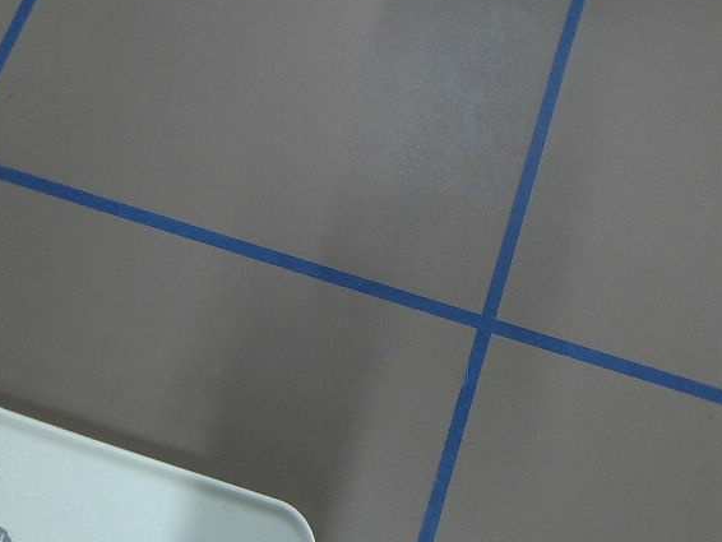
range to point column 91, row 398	402 millimetres
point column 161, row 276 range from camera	416 millimetres
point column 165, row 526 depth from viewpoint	385 millimetres
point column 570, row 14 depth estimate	448 millimetres
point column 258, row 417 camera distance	399 millimetres
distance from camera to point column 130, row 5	454 millimetres
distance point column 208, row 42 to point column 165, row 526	343 millimetres
